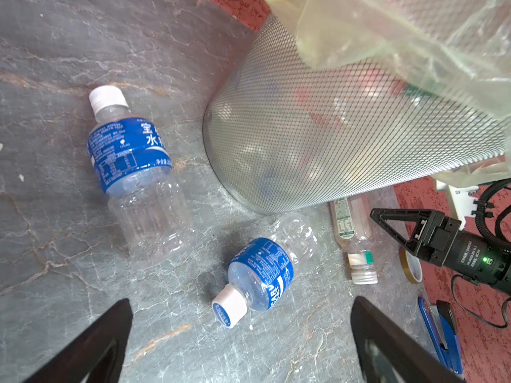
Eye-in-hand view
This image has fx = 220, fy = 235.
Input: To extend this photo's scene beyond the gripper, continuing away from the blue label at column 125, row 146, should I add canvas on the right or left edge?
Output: right
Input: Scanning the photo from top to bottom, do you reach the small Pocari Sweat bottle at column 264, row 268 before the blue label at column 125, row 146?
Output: no
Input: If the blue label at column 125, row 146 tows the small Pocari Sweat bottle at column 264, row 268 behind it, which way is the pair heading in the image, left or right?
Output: left
